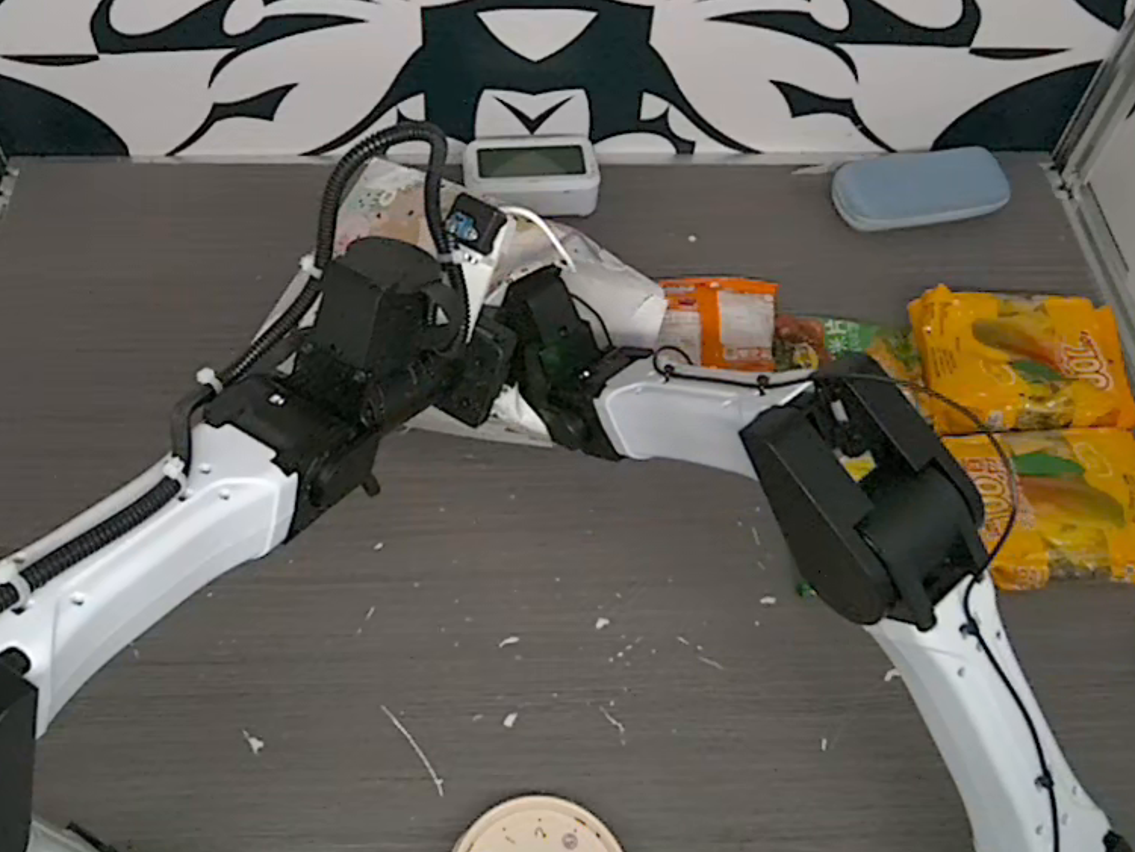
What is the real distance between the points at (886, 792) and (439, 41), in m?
0.778
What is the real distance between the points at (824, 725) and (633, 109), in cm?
64.5
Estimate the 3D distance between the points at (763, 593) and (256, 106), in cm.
70.6
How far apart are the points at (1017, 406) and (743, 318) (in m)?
0.243
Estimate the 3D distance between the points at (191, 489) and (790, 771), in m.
0.530
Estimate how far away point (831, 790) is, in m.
0.841
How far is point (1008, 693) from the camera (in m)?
0.642
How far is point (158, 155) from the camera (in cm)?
128.3
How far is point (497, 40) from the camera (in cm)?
117.2
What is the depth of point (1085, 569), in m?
0.883
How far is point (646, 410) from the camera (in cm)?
76.3
